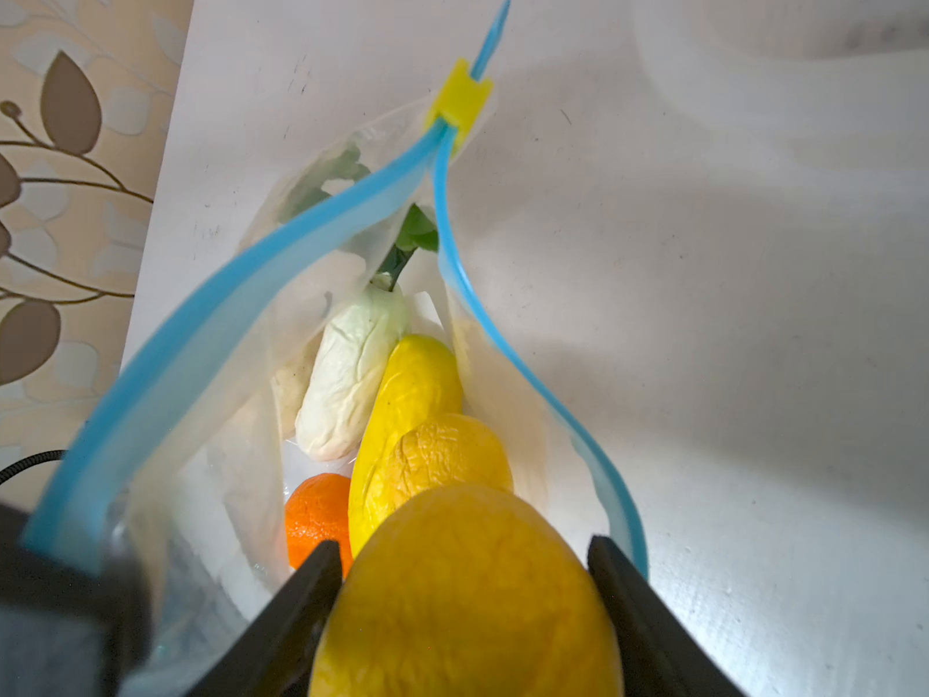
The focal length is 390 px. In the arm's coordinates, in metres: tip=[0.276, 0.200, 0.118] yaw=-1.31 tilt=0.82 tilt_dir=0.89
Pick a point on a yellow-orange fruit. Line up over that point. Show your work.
Yellow-orange fruit: pixel (465, 608)
Going straight down, the gripper lands at: (460, 560)
Offset right in the picture ≈ 0.016 m
Offset up in the picture ≈ 0.001 m
Picture right, in the arm's axes = (cos(yaw), sin(yaw)) = (cos(-1.31), sin(-1.31)) = (0.258, -0.966)
Picture up, in the arm's axes = (-sin(yaw), cos(yaw)) = (0.966, 0.258)
Move = offset right × picture right + offset up × picture up = 0.016 × (0.258, -0.966) + 0.001 × (0.966, 0.258) = (0.005, -0.015) m
New position = tip + move = (0.276, 0.200) + (0.005, -0.015) = (0.281, 0.185) m
Length of the move = √(0.005² + (-0.015)²) = 0.016 m
Lined up before the move (within 0.02 m)? 0.016 < 0.02, so yes
